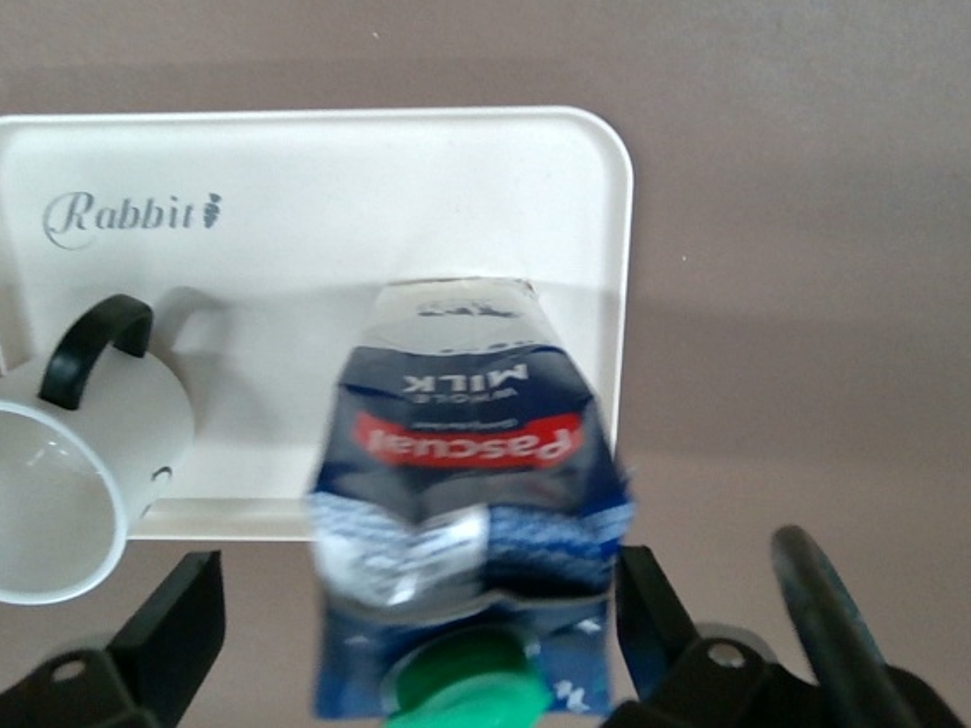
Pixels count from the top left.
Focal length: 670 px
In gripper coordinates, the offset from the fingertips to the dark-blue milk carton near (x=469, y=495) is 1.2 centimetres right, 2.5 centimetres up and 2.1 centimetres back.
